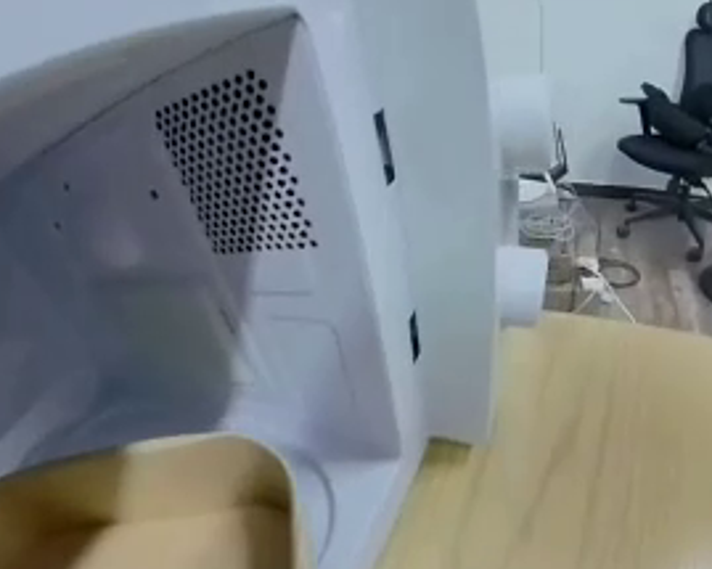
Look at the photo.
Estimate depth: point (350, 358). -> ~0.17 meters
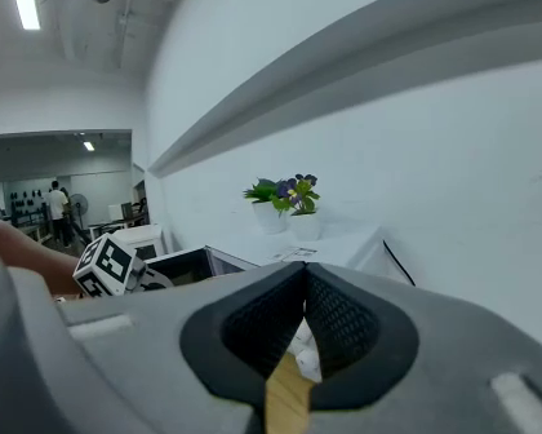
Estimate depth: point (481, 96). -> ~0.21 meters
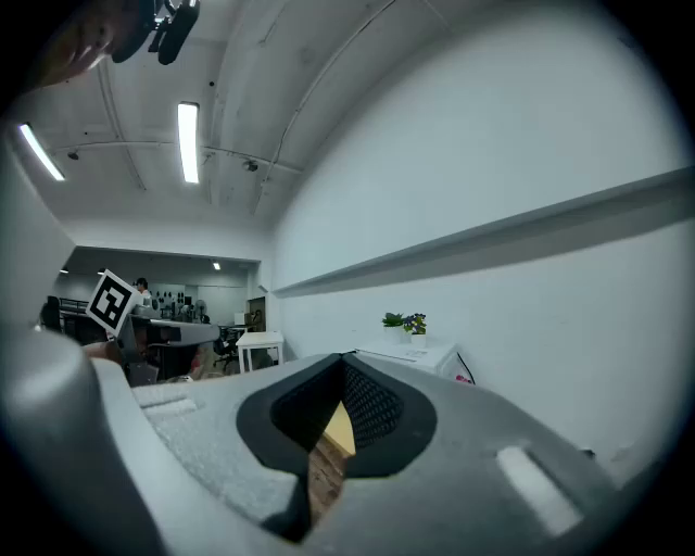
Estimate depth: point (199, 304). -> ~5.09 meters
